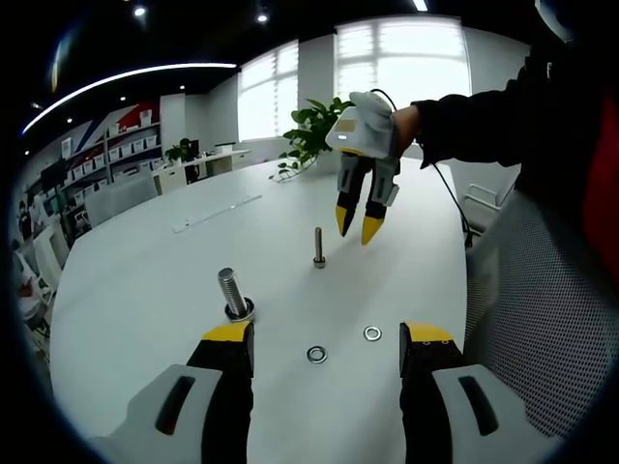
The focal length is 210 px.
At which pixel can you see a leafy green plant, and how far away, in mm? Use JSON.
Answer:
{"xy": [315, 134], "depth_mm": 779}

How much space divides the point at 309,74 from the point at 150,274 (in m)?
3.33

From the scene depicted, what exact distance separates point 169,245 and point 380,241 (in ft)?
1.44

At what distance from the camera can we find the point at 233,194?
66.1 centimetres

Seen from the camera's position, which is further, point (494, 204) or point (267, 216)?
point (494, 204)

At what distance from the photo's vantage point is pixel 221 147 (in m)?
2.99

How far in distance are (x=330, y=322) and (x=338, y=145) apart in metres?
0.20

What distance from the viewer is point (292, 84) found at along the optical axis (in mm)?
2765

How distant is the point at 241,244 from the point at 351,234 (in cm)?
20.9

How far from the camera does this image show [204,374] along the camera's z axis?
2.17 inches

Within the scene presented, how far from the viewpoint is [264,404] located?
124 mm

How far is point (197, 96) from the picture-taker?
3806 mm

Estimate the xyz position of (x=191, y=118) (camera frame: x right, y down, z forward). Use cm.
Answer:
(-342.3, -310.8, 395.5)

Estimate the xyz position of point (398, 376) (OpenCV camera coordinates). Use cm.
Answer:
(7.1, 12.9, 14.5)

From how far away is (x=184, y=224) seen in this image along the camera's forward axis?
0.45m

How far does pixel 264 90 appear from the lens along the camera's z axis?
10.165ft

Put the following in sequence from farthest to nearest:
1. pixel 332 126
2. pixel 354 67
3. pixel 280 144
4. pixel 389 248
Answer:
pixel 280 144 > pixel 354 67 > pixel 332 126 > pixel 389 248

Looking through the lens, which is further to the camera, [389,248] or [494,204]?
[494,204]
